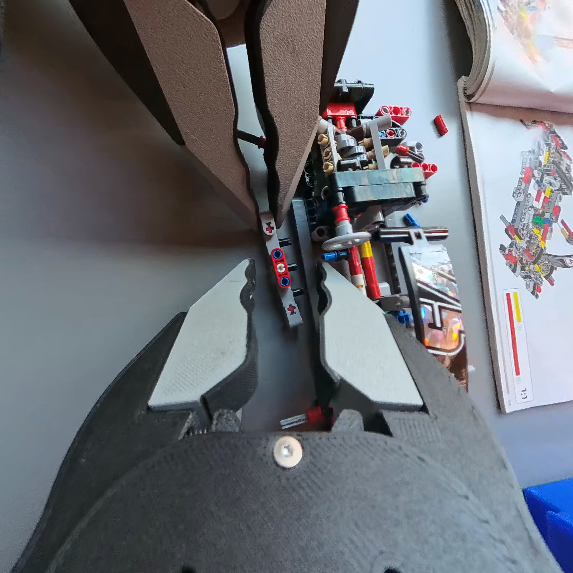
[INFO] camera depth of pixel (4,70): 134 mm
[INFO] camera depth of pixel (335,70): 97 mm
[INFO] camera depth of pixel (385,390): 66 mm
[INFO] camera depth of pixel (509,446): 181 mm
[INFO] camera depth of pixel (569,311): 203 mm
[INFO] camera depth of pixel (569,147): 220 mm
